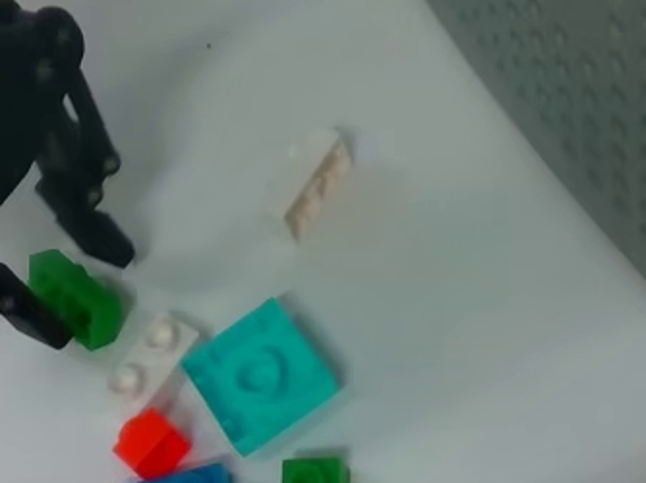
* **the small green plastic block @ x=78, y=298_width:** 1.6 centimetres
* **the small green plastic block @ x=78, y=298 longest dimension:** 3.5 centimetres
